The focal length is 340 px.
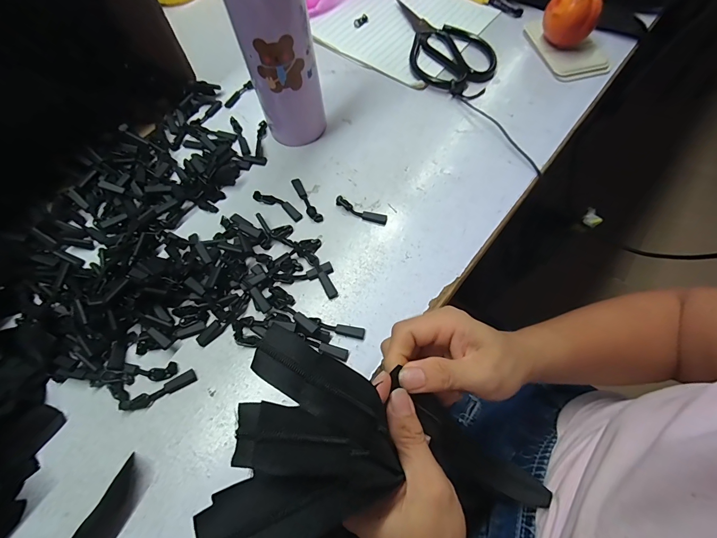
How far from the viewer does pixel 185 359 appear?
11.07 inches

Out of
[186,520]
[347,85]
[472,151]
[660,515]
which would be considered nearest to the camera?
[660,515]

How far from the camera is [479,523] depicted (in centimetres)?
28.6

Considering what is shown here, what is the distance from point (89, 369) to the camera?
0.902 ft

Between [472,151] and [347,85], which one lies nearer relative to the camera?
[472,151]

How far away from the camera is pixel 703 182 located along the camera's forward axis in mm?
1227

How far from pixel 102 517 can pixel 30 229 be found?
10.14 inches

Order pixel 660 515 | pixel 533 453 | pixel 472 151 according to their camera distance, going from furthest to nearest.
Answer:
1. pixel 472 151
2. pixel 533 453
3. pixel 660 515

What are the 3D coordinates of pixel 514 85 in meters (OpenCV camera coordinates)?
(0.181, -0.212, 0.394)

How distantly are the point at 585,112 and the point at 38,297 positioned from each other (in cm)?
57.3

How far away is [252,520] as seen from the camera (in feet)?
0.423

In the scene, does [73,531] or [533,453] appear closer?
[73,531]

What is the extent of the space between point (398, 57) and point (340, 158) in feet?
0.542

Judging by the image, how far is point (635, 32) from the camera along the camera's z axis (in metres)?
0.427

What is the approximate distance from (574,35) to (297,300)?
429 mm

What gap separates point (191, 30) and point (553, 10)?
46.2cm

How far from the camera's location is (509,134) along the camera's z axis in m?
0.356

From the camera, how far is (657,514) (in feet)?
0.560

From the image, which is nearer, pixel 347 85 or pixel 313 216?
pixel 313 216

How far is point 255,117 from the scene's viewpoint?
393 mm

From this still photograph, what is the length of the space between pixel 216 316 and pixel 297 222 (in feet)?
0.370

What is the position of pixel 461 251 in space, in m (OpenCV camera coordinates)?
(0.095, -0.016, 0.312)

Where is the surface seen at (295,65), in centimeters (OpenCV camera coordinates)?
(-5.5, -17.7, 29.7)
